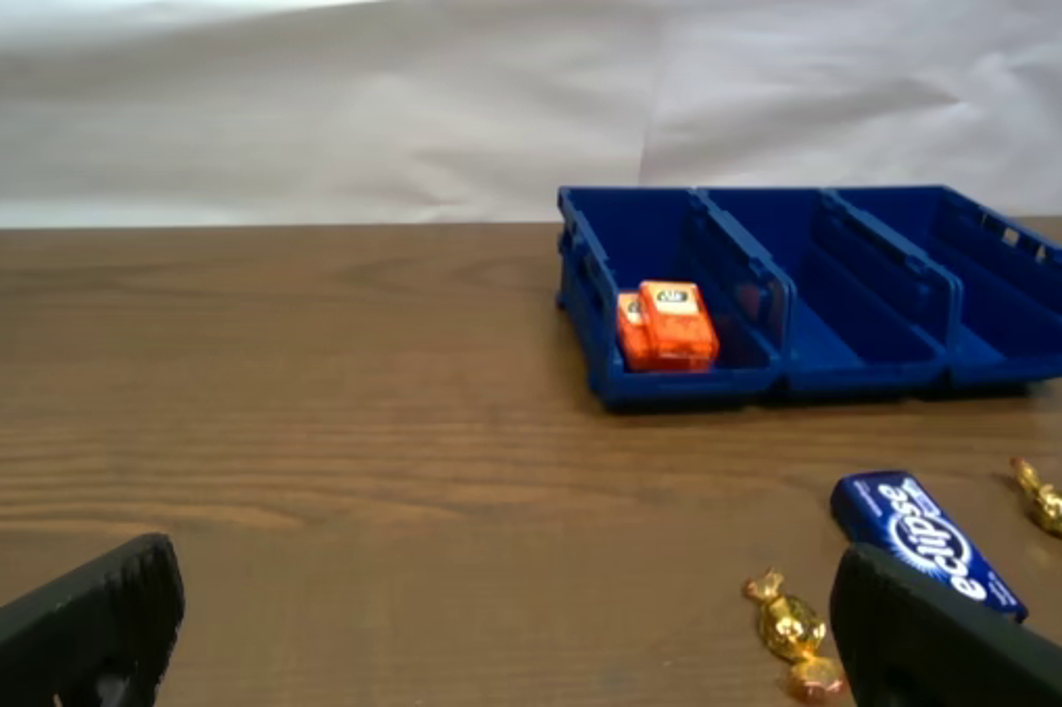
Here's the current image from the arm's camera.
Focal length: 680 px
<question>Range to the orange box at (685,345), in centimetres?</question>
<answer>Around 38.2 cm.</answer>
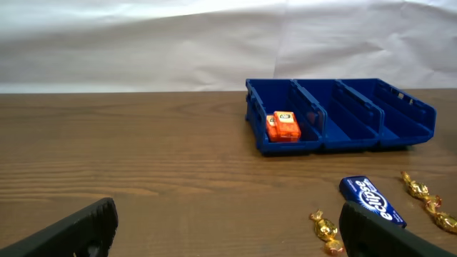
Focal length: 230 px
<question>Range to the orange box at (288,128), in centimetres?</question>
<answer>Around 38.5 cm.</answer>
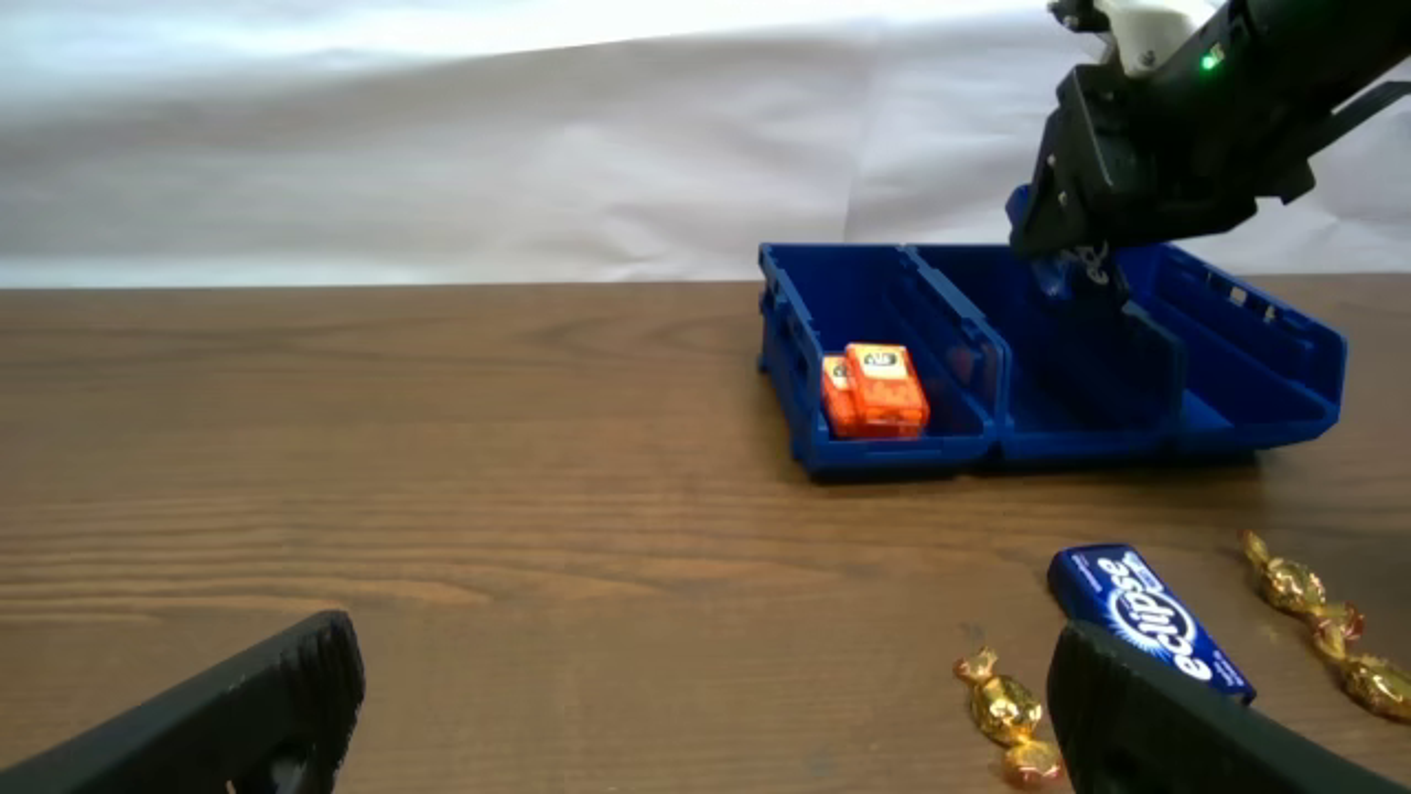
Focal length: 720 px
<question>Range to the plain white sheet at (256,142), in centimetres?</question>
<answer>Around 52.7 cm.</answer>
